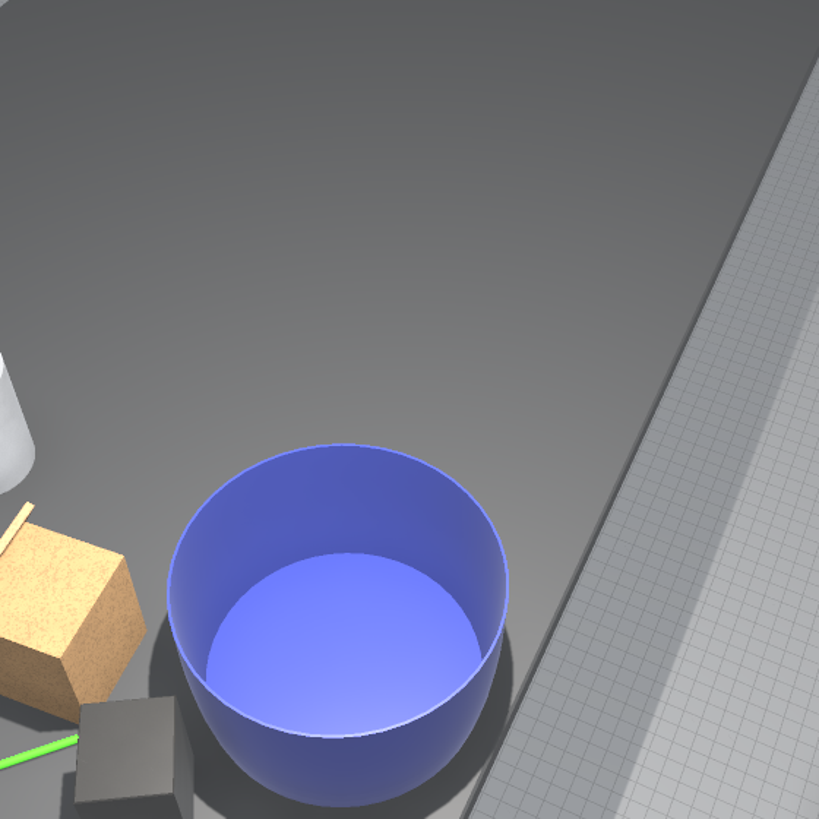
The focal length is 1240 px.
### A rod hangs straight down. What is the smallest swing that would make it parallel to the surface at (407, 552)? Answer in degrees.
9

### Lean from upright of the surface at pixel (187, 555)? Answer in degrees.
1

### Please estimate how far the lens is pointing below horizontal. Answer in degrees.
50

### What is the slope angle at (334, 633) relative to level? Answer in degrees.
0

